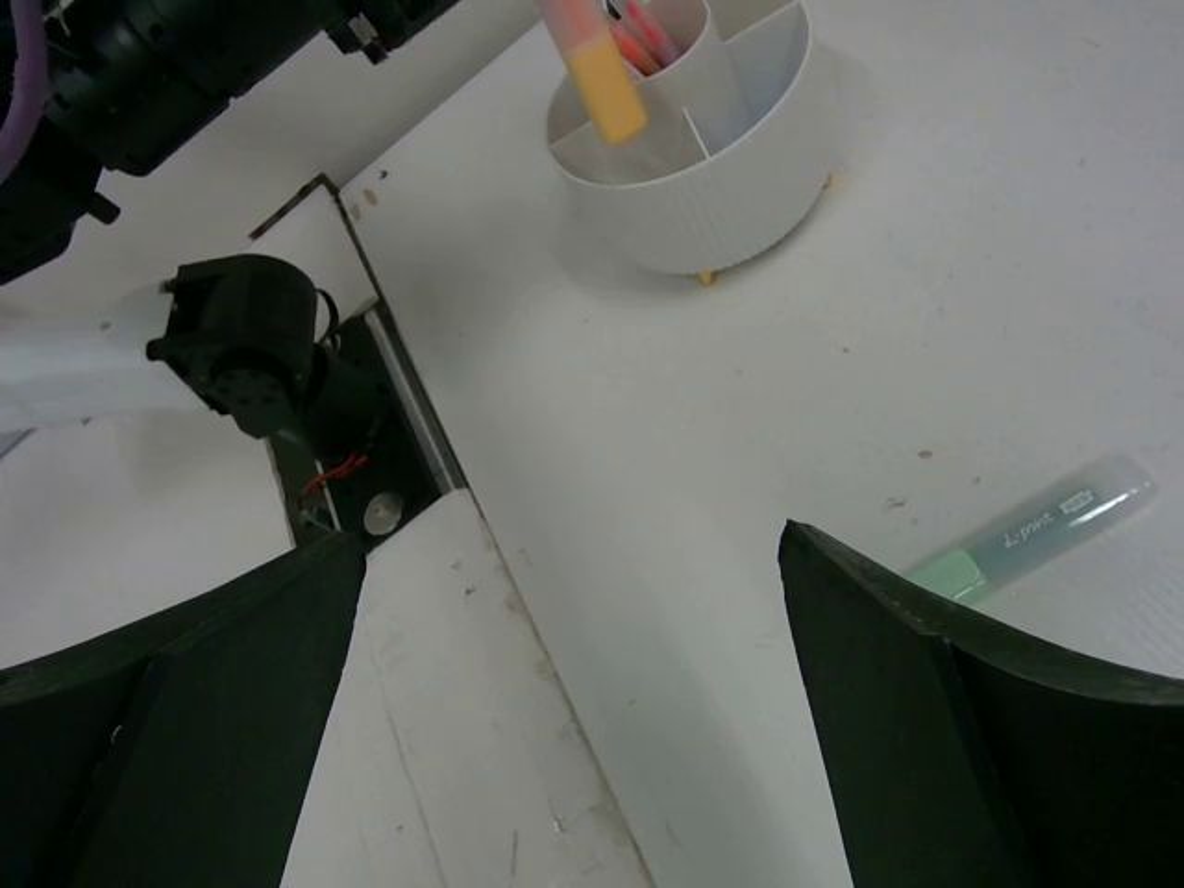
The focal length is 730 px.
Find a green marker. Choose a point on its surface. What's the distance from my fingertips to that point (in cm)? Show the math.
Where the fingertips would meet: at (569, 543), depth ≈ 14.9 cm
Green marker: at (1036, 533), depth ≈ 29.9 cm
Forward = object depth − fingertip depth = 29.9 − 14.9 = 15.0 cm
Right of the fingertips ≈ 18.8 cm
Down from the fingertips ≈ 1.6 cm
Distance = √(forward² + right² + down²) = √(15.0² + 18.8² + 1.6²) = 24.1 cm
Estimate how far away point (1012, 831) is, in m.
0.07
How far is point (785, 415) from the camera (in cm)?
37.3
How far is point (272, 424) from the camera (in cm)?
42.8
